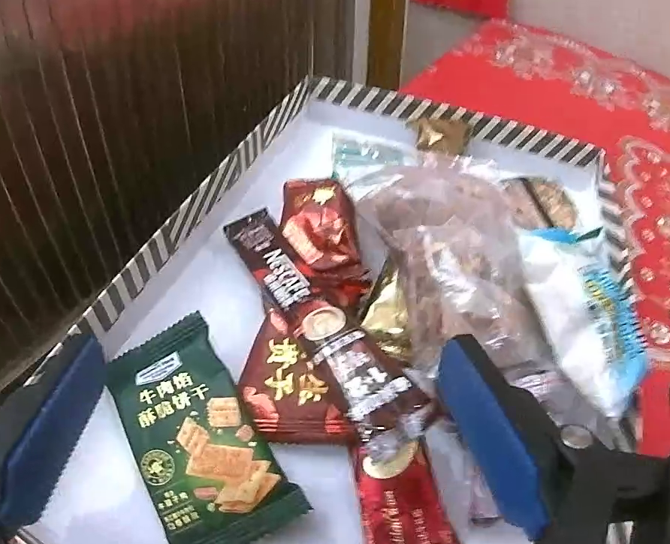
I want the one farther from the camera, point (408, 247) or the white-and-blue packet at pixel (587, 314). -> point (408, 247)
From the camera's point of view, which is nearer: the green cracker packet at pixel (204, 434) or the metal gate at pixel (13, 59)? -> the green cracker packet
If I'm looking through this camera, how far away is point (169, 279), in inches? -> 8.6 inches
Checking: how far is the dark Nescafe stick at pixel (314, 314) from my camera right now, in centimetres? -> 17.6 centimetres
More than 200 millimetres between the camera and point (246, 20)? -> yes
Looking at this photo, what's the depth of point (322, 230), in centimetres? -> 22.3 centimetres
